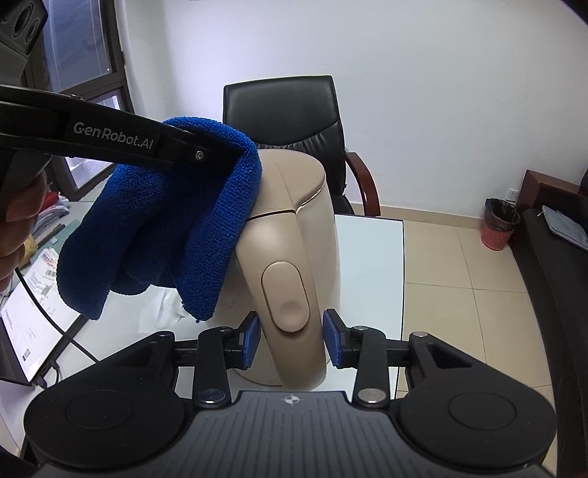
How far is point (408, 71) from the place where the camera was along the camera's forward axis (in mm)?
1146

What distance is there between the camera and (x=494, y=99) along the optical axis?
3.439 feet

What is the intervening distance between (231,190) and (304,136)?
3.387 ft

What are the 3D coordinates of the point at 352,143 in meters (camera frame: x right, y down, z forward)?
(0.376, -0.664, 1.546)

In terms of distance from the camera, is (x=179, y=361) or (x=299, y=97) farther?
(x=299, y=97)

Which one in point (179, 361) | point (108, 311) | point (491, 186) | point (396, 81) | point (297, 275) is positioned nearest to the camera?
point (179, 361)

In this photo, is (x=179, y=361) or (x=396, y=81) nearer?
(x=179, y=361)

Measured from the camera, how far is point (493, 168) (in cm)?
132.1

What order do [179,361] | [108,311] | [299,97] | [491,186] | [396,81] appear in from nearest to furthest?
[179,361] → [108,311] → [299,97] → [396,81] → [491,186]

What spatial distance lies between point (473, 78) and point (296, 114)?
107.0 centimetres

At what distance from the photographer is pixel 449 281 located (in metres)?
1.312

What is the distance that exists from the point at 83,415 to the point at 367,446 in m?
0.061

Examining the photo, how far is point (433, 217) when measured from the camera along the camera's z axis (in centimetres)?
167.7

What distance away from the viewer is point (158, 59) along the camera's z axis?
1359mm

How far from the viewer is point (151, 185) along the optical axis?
0.393ft

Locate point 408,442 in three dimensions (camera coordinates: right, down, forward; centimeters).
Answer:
(2.4, 3.9, 4.2)

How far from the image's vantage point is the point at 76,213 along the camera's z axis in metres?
0.757

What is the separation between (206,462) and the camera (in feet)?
0.123

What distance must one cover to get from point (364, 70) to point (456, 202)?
3.397 feet

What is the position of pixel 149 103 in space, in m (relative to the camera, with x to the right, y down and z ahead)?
(-0.950, -0.995, 1.444)

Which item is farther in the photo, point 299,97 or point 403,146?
point 403,146

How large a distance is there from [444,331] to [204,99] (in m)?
1.944

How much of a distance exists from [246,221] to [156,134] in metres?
0.061
